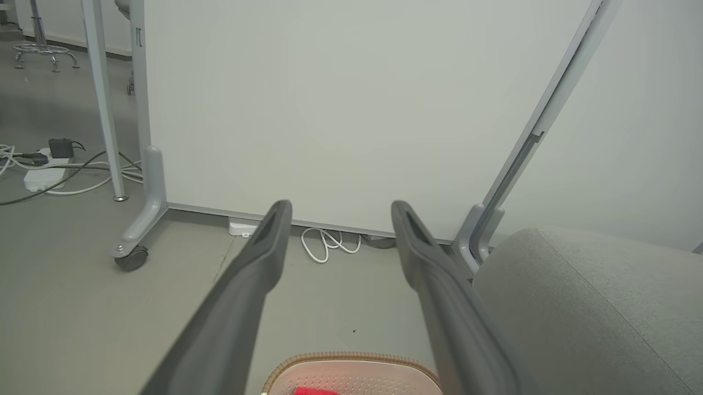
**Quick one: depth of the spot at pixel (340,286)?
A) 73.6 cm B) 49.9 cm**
A

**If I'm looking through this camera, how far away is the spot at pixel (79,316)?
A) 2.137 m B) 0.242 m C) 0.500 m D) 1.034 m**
C

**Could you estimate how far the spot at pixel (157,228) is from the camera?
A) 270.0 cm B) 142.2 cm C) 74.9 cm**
C

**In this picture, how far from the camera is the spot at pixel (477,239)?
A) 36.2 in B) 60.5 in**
A

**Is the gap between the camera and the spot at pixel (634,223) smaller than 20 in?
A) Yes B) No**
B

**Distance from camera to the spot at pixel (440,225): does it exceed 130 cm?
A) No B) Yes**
A

